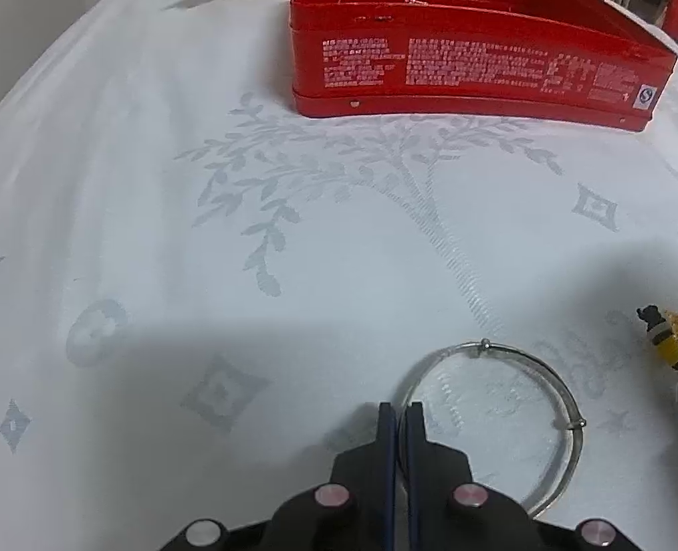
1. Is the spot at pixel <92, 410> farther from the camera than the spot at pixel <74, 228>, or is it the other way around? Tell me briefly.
The spot at pixel <74, 228> is the more distant one.
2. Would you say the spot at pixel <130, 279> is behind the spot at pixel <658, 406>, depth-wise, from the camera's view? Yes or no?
Yes
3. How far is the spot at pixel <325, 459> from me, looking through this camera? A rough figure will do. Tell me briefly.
Looks like 12 centimetres.
